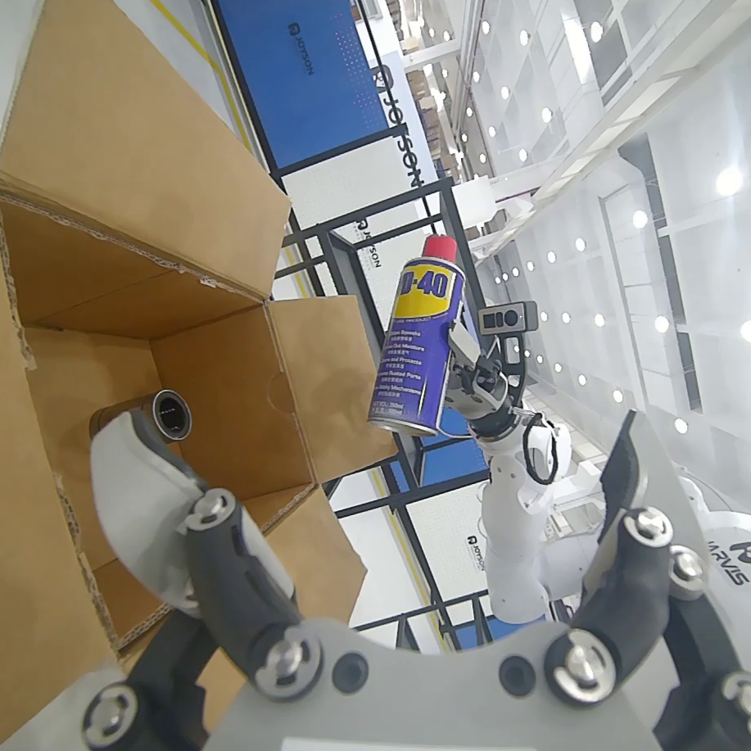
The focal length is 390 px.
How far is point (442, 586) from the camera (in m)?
3.531
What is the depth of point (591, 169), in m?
5.147
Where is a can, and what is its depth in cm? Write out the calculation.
Position in the image: (417, 342)
Opposite edges: (389, 326), (449, 340)
Size in pixels = √((449 − 389)² + (340 − 326)²) = 62 px
Physical size ≈ 5.6 cm
Depth = focal length × physical size ÷ size in pixels = 390 × 5.6 ÷ 62 = 35.2 cm
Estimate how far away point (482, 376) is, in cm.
40.3
